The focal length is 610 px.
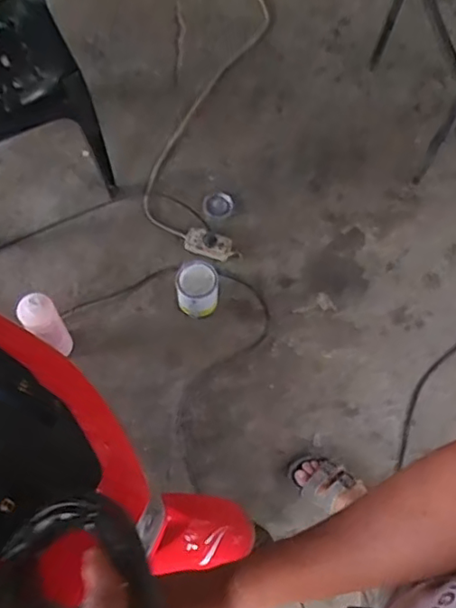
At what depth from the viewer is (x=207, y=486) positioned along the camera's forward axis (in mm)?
1366

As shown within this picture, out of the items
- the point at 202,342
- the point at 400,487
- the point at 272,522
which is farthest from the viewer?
the point at 202,342

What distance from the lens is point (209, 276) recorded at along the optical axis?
1441mm

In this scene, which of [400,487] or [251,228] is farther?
[251,228]

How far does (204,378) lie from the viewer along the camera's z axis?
4.855 feet

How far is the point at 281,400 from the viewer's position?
1.457 meters

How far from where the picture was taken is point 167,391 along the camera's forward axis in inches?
57.46

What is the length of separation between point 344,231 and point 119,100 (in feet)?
2.333

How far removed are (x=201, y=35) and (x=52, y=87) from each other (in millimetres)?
648

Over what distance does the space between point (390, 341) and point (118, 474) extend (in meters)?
1.003

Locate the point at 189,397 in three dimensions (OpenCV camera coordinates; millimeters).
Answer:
(-94, 229, 1454)

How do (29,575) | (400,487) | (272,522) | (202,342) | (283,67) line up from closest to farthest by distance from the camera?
(400,487) → (29,575) → (272,522) → (202,342) → (283,67)

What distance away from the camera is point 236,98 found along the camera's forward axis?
1729 millimetres

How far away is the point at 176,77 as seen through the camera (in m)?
1.789

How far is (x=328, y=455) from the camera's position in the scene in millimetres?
1390

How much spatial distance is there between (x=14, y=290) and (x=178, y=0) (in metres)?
1.042

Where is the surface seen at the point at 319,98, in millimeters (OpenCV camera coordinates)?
(249, -553, 1782)

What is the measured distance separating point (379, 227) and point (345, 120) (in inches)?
11.13

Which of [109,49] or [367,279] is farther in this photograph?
[109,49]

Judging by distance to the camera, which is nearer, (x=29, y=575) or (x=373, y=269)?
(x=29, y=575)

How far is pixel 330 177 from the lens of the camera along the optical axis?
67.34 inches

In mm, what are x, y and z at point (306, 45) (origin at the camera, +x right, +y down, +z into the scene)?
(224, -732, 1889)

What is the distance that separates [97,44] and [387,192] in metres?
0.912
